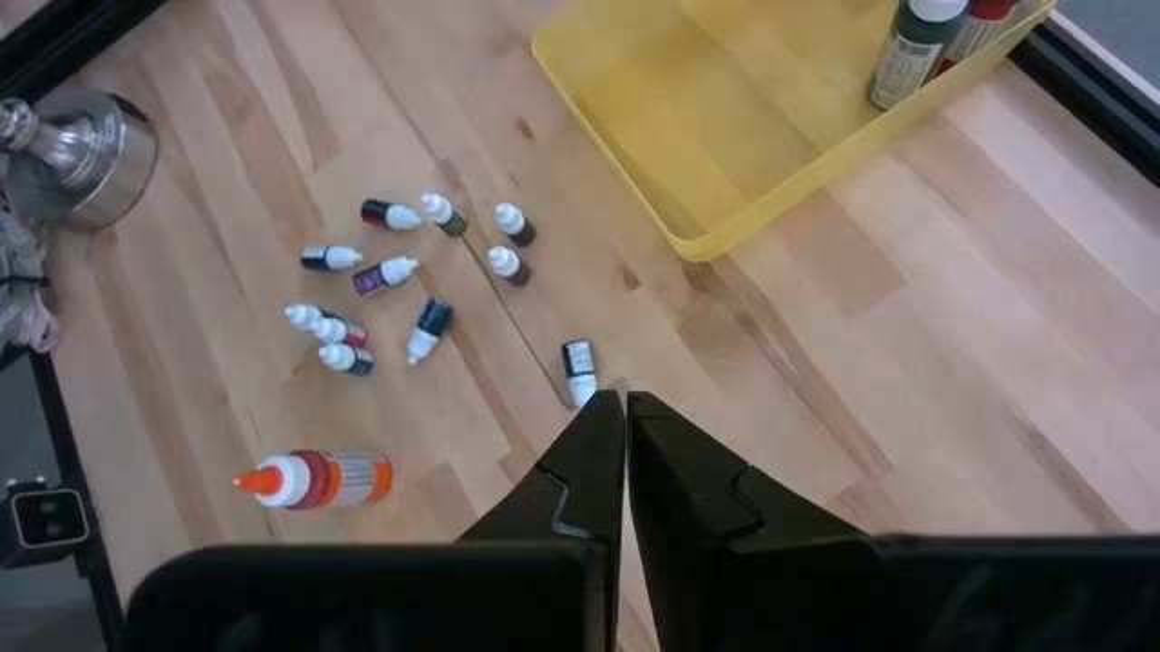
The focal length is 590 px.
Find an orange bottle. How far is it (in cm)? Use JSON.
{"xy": [303, 479], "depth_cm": 32.6}
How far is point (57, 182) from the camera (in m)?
0.50
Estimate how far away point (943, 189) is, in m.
0.36
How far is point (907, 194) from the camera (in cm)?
36.7
